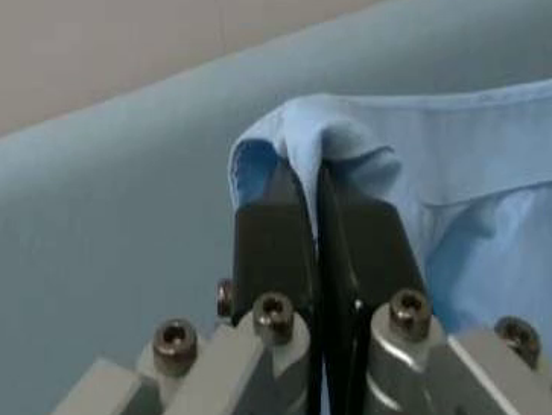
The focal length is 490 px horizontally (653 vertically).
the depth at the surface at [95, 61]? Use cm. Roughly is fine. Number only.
61
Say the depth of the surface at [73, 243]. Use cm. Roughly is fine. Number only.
52
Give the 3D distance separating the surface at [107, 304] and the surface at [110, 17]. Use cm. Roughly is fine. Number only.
26
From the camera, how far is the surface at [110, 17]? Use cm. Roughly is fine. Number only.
60
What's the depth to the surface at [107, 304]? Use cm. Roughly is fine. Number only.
55
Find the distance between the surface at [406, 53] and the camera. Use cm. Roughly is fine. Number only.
56
